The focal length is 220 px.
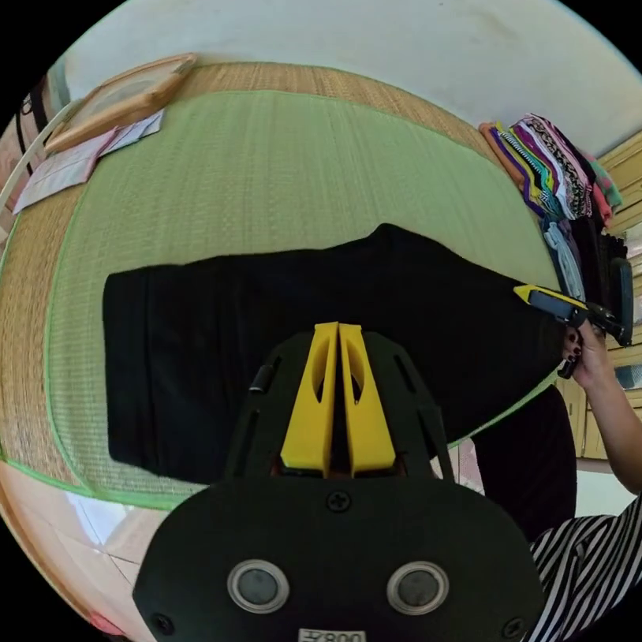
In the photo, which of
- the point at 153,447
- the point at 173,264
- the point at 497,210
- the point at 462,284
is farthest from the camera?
the point at 497,210

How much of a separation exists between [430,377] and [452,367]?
42 millimetres

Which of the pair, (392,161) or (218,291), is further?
(392,161)

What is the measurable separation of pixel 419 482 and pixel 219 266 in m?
0.244

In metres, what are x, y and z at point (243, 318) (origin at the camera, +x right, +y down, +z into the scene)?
(-0.076, -0.003, 0.211)

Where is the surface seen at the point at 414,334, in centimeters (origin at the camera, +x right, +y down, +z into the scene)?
(11.6, 1.5, 26.0)

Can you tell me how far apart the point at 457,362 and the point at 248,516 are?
304mm

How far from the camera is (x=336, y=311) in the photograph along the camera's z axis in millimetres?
239

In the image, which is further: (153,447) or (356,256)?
(356,256)

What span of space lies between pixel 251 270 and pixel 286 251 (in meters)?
0.048

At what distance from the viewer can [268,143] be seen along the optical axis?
29.3cm

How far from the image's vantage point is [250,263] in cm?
23.3

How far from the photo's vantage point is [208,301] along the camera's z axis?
0.206 m

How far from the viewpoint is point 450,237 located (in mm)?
332

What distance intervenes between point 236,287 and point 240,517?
8.16 inches

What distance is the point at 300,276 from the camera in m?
0.242

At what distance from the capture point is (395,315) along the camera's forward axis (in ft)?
0.849

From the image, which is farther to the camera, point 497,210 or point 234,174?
point 497,210

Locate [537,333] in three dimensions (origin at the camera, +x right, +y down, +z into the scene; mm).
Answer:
(446, 17, 320)

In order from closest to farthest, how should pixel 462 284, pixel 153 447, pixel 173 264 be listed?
pixel 153 447 → pixel 173 264 → pixel 462 284

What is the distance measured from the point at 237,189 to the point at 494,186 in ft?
2.233

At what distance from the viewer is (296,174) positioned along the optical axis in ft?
0.944

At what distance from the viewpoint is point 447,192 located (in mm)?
368
